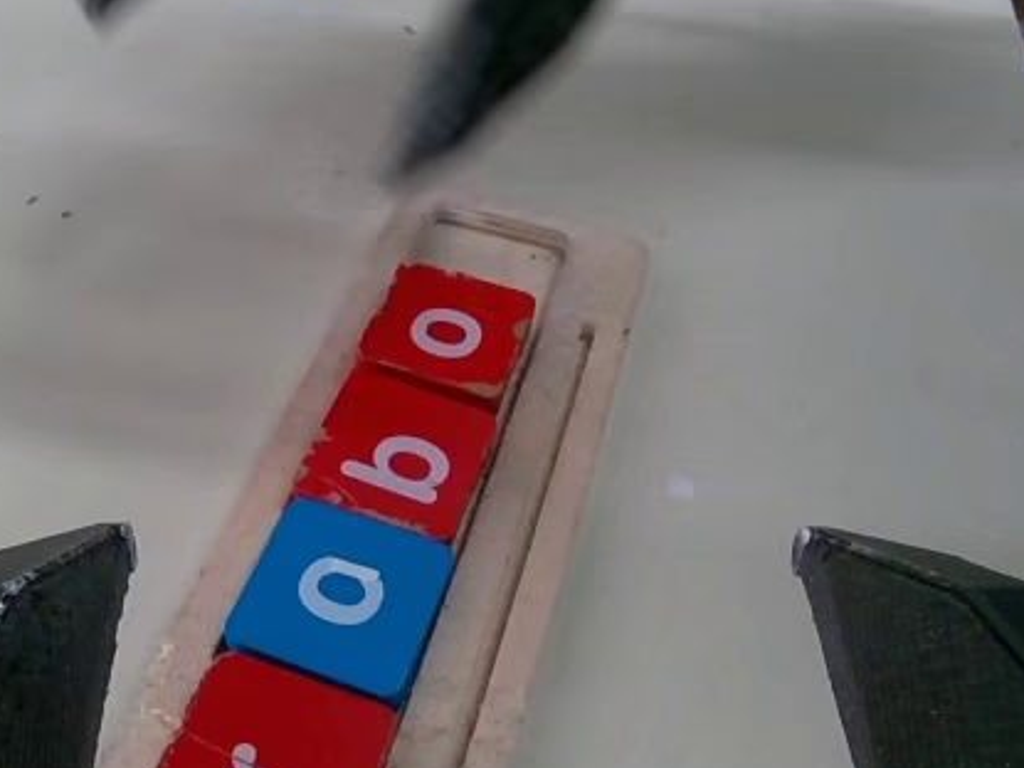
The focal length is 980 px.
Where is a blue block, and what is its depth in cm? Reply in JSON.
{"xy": [341, 598], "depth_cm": 16.7}
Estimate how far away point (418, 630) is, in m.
0.163
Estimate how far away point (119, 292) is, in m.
0.225
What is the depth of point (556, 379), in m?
0.207
